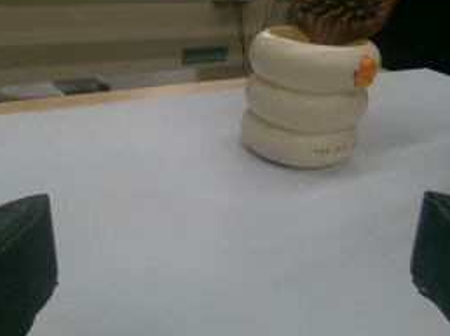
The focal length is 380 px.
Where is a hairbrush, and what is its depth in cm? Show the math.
Pixel: (340, 7)
Opposite edges: (288, 10), (391, 10)
Span in pixels = 391 − 288 = 103 px
Real span ≈ 7.8 cm
Distance = focal length × real span / span in pixels = 380 × 7.8 / 103 = 28.8 cm
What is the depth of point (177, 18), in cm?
146.1
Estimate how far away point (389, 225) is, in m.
0.257
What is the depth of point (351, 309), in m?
0.194
